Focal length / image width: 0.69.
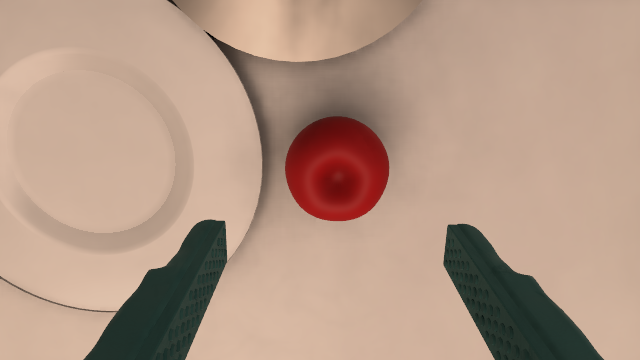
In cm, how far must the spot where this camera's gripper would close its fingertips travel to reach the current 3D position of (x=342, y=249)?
14.5

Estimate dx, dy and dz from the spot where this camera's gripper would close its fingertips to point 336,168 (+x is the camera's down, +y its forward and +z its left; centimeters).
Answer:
(-2.9, 7.1, -0.3)

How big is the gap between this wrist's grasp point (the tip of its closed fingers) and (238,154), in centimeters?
13.0

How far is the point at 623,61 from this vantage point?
0.270m

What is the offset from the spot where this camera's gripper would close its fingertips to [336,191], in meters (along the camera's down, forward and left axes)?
(-0.017, 0.073, -0.003)

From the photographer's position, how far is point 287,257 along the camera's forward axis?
311 millimetres

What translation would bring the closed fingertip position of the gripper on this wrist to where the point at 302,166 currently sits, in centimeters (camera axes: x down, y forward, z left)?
(-3.0, 6.5, 1.5)

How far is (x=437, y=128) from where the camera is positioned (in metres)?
0.283

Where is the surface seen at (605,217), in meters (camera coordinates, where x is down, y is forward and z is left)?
(0.025, 0.300, -0.192)

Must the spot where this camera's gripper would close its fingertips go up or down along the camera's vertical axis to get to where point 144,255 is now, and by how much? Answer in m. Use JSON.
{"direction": "down", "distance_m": 0.027}

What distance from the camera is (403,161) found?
0.290 meters

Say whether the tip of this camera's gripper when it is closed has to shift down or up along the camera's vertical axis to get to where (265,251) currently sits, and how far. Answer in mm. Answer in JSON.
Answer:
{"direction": "down", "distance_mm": 26}

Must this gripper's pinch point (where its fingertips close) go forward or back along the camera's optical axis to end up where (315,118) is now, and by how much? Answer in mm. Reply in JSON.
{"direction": "forward", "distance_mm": 116}

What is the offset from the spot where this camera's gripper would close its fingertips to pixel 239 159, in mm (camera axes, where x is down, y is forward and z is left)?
(-36, 112, 56)

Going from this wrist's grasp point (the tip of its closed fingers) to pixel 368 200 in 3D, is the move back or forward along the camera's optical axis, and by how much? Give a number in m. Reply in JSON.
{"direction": "forward", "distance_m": 0.070}

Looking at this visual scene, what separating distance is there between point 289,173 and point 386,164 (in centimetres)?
5.2

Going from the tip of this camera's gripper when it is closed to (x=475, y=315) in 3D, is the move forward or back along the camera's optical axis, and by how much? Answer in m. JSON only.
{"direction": "back", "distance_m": 0.035}

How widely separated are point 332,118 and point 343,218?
0.180 ft

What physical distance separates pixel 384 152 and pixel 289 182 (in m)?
0.054

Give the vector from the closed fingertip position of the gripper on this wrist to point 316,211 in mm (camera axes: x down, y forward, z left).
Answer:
(-6, 73, 8)
